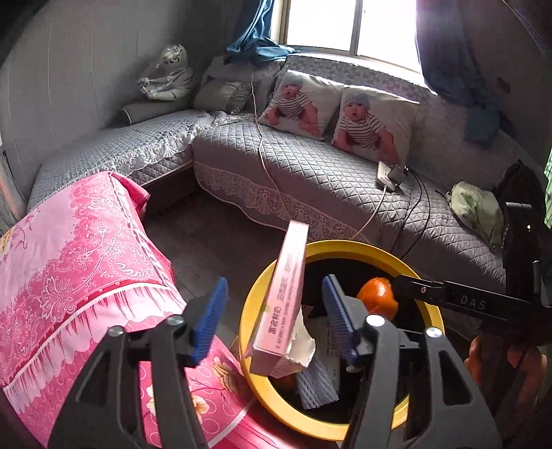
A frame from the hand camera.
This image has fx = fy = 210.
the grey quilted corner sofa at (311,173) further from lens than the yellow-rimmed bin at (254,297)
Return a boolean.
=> True
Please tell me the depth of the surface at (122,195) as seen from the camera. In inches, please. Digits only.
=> 15.8
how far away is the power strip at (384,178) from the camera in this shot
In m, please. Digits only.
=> 0.663
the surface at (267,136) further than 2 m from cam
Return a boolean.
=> False
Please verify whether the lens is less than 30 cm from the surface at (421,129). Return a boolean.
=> False
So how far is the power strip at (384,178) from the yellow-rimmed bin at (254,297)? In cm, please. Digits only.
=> 64.3
